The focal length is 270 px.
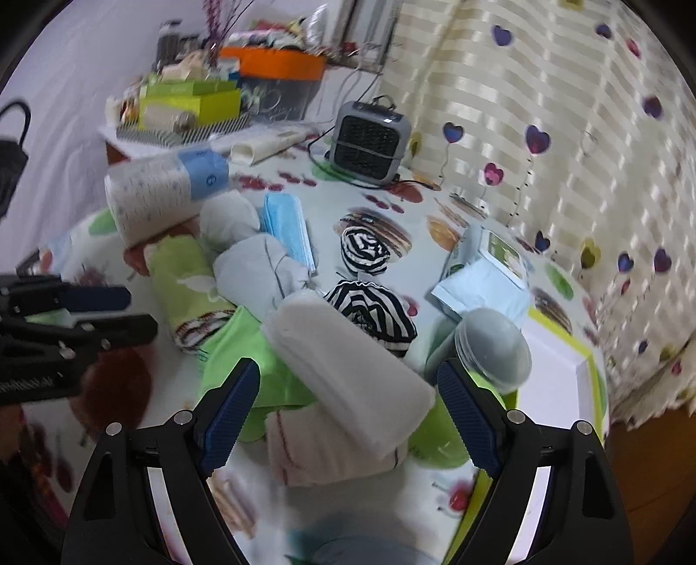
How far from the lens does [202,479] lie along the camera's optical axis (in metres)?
0.049

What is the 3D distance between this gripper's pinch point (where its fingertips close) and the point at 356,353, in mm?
7

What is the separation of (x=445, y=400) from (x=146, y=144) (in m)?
0.681

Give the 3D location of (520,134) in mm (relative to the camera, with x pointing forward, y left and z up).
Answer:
(410, -373, 337)

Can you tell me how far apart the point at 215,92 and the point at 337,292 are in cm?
57.8

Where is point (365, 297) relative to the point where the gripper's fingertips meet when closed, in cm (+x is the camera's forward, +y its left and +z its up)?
(6.2, -1.2, 3.3)

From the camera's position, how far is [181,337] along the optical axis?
0.145m

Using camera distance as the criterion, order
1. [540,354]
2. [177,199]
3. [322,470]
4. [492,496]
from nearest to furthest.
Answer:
[492,496] < [322,470] < [177,199] < [540,354]

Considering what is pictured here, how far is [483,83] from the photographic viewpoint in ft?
1.198

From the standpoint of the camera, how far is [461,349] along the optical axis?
165 millimetres

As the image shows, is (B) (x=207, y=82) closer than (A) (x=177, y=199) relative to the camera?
No

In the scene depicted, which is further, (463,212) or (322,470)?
(463,212)

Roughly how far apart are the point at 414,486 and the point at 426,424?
0.061m

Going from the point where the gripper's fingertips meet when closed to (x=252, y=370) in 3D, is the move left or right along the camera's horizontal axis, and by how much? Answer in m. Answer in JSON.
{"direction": "left", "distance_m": 0.041}

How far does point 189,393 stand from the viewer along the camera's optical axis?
14.9 cm

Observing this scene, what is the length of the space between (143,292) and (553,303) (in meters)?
0.551

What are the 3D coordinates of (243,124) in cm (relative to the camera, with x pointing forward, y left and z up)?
(52.8, 25.1, 40.8)

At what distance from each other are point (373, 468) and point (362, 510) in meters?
0.045

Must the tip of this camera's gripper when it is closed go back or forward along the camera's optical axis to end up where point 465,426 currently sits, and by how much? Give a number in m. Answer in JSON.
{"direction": "back", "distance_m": 0.047}

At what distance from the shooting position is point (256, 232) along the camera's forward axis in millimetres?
216

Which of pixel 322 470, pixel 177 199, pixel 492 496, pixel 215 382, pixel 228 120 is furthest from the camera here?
pixel 228 120

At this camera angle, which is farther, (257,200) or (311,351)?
(257,200)

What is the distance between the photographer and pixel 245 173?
1.178 ft

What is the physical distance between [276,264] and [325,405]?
10.0cm

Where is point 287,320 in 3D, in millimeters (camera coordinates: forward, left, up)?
(143, 32, -16)

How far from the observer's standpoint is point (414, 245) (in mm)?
330

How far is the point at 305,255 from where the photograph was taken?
0.233 metres
